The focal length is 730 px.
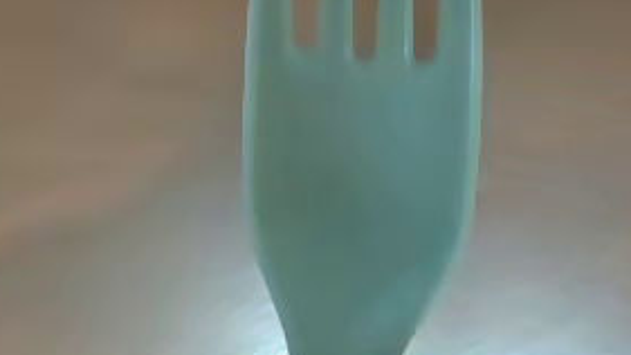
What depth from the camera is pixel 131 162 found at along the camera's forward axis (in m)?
0.208

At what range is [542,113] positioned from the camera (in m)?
0.193

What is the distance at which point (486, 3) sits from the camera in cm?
18.7

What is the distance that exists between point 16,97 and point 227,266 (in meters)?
0.076

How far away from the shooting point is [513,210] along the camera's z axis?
0.658 feet

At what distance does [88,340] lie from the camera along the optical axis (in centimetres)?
22.5

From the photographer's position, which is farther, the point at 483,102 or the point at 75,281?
the point at 75,281

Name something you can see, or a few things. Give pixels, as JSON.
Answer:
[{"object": "pale fork", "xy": [362, 97]}]

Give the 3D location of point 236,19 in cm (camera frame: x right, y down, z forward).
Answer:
(-2.1, -4.2, 19.5)

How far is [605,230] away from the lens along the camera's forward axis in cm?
19.9

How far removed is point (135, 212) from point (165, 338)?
40 millimetres

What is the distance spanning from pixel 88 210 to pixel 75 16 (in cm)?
5.5

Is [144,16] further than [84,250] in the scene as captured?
No

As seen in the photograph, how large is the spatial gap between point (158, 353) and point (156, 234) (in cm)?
3.8

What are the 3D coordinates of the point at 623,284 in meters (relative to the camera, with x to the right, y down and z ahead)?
(0.087, 0.030, 0.203)

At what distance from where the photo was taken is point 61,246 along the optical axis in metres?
0.217

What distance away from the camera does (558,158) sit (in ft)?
0.642
